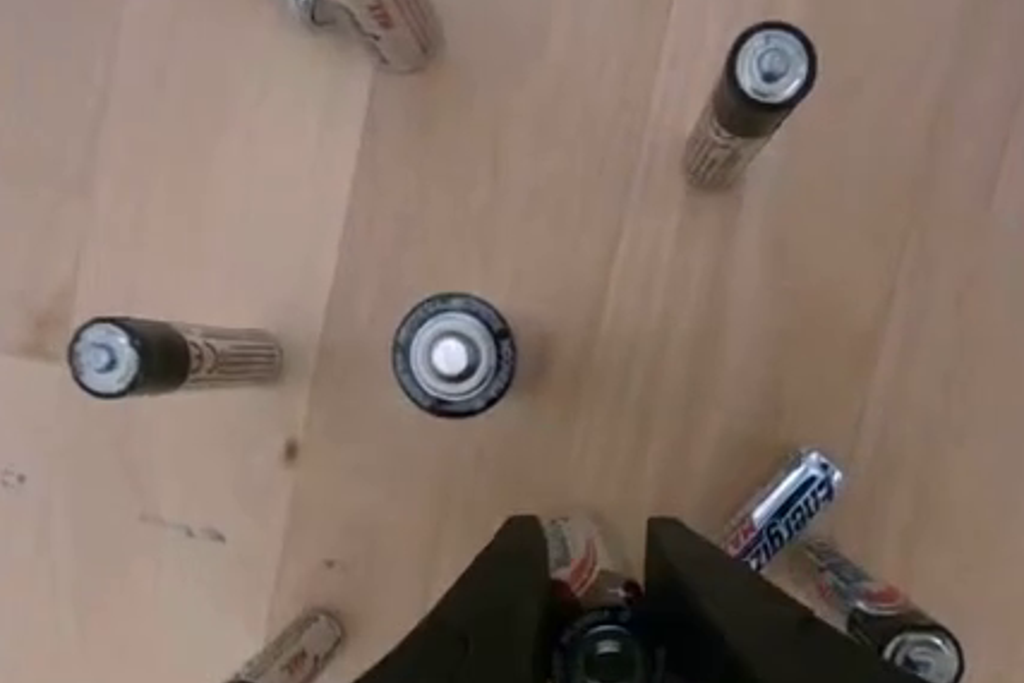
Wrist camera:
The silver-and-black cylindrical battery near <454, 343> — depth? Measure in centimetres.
around 8.5 cm
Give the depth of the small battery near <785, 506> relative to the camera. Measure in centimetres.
around 12.5 cm
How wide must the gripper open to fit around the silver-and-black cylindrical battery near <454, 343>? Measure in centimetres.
around 1.4 cm
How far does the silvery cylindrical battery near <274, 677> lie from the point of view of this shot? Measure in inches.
around 4.5 in
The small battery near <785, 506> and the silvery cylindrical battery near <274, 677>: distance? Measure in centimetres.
around 8.3 cm
